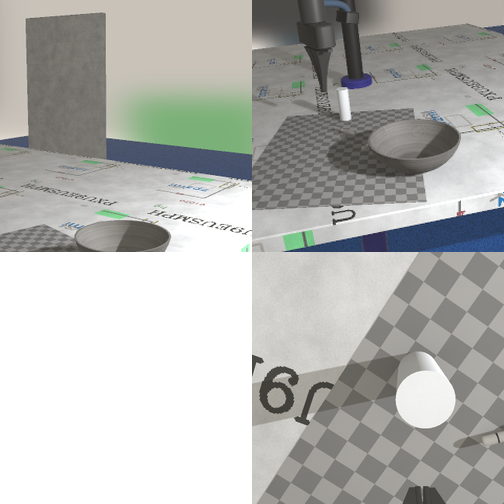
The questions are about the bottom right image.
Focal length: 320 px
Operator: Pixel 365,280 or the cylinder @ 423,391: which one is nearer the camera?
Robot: cylinder @ 423,391
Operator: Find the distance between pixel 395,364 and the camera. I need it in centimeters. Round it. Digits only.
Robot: 20
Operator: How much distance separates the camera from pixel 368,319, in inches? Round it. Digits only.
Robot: 8
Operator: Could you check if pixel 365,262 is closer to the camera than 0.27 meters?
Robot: Yes
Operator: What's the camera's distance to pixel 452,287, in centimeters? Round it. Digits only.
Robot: 19
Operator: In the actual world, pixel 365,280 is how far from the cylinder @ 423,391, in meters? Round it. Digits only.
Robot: 0.09
